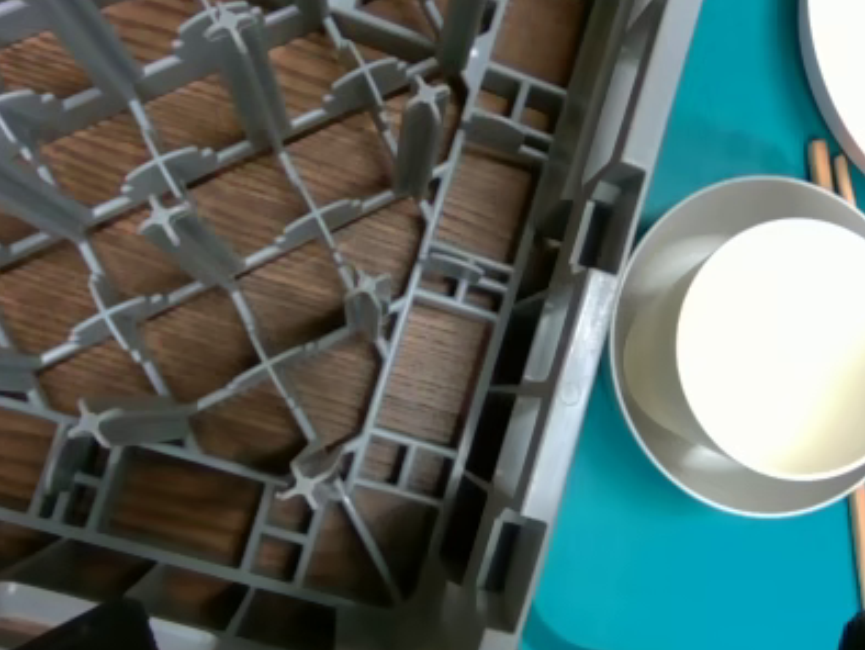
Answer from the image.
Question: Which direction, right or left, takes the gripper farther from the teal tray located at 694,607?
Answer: left

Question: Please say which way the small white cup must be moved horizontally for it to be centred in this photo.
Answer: left

